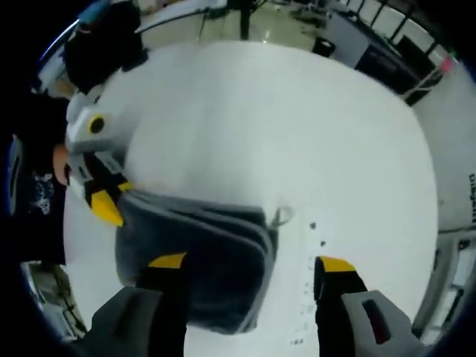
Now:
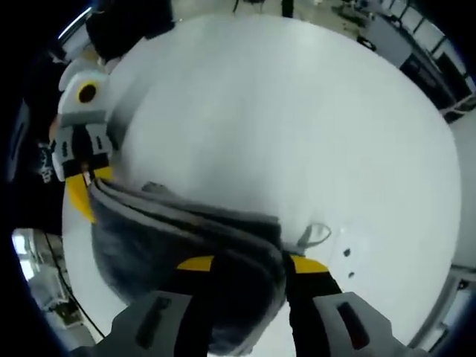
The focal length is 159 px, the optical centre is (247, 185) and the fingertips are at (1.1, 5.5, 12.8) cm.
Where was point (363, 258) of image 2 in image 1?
[333, 231]
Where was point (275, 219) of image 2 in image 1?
[260, 208]
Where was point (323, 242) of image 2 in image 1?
[292, 220]
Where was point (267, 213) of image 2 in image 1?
[251, 204]
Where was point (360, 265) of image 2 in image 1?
[331, 237]
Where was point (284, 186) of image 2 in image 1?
[255, 180]
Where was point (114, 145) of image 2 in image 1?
[121, 166]
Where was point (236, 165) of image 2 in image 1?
[218, 168]
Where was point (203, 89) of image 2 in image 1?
[184, 114]
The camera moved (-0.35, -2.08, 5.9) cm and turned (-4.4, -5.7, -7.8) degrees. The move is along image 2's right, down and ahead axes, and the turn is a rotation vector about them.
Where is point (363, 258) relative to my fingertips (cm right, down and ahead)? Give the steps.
Same point in image 1: (333, 231)
Lens distortion: too large to triangulate
Depth ≈ 14.5 cm
Right of the camera ≈ 14.8 cm
Down from the camera ≈ 9.2 cm
From the fingertips = (right, down, depth) - fingertips = (14.8, 9.2, 14.5) - (1.1, 5.5, 12.8) = (13.7, 3.7, 1.7) cm
Between the fingers? no
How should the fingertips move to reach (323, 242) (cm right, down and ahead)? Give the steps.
Same point in image 1: (292, 220)
Lens distortion: too large to triangulate
Depth ≈ 15.1 cm
Right of the camera ≈ 8.4 cm
Down from the camera ≈ 6.2 cm
From the fingertips = (right, down, depth) - fingertips = (8.4, 6.2, 15.1) - (1.1, 5.5, 12.8) = (7.3, 0.7, 2.3) cm
Between the fingers? no
